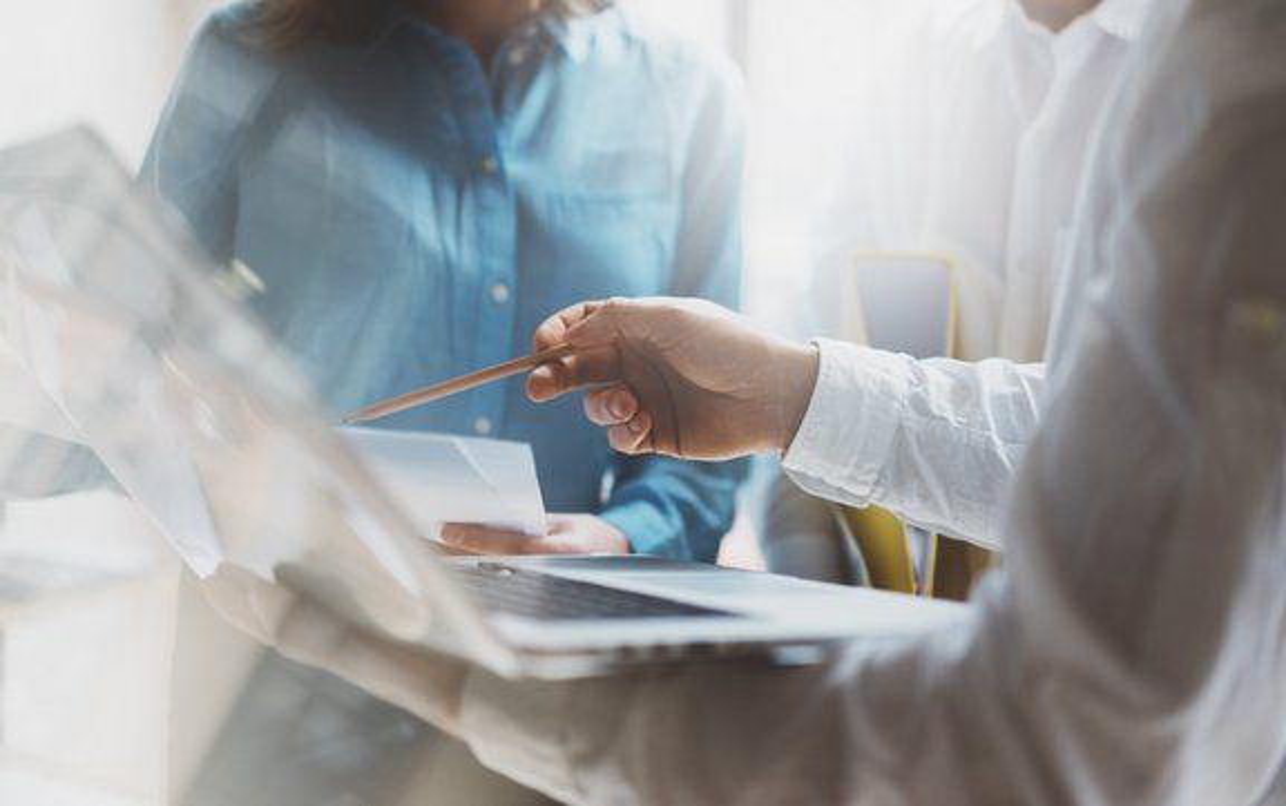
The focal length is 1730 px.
Q1. Compute the depth of the pencil in camera coordinates. Answer in cm.
A1. The distance from the camera to the pencil is 101.3 centimetres.

Q2. i need the depth for the shirt cuff @ (x=849, y=423)
Answer in cm.
A2. The camera sees the shirt cuff @ (x=849, y=423) at a depth of 98.7 centimetres.

Q3. What's the minimum gripper opening that fits around the pencil? Answer in cm.
A3. The span of the pencil from edge to edge is 0.8 centimetres.

